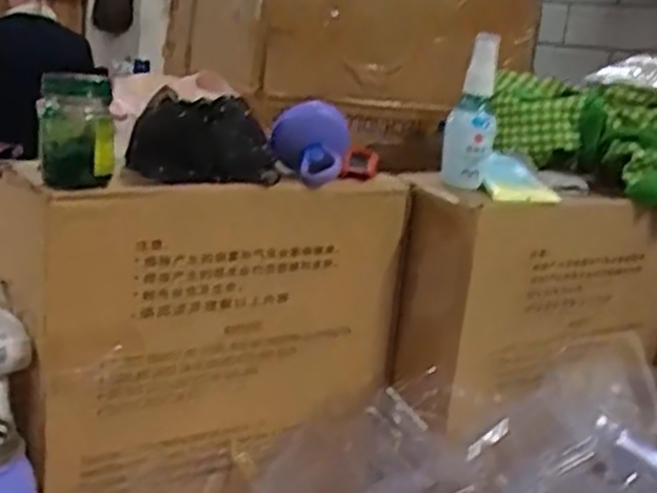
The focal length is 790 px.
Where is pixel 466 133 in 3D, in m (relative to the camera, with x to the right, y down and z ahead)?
(0.109, -0.089, 0.625)

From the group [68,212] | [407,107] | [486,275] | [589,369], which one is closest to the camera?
[68,212]

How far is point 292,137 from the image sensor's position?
1.932 ft

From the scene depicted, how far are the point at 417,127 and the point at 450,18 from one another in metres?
0.120

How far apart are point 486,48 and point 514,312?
8.25 inches

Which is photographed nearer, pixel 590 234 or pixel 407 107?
pixel 590 234

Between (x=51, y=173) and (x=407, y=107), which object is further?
(x=407, y=107)

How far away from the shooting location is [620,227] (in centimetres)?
68.2

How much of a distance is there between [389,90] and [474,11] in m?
0.124

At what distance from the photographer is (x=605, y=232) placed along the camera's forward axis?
0.672m

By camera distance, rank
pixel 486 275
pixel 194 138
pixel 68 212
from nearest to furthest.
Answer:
pixel 68 212 < pixel 194 138 < pixel 486 275

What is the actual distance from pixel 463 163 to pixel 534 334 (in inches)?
6.10

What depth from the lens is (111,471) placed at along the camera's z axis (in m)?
0.545

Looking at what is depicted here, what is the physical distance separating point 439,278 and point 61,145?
29.3cm

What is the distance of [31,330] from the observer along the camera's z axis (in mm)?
507

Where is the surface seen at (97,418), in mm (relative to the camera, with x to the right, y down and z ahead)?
(-154, 115, 535)

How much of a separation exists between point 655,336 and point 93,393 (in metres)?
0.531

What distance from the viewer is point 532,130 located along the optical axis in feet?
2.382

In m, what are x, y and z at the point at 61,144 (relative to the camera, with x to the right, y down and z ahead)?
(-0.163, -0.062, 0.490)

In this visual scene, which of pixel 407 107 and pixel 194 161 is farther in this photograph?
pixel 407 107

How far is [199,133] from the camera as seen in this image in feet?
1.748

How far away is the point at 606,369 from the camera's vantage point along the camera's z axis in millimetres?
706

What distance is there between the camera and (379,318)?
64.2 centimetres
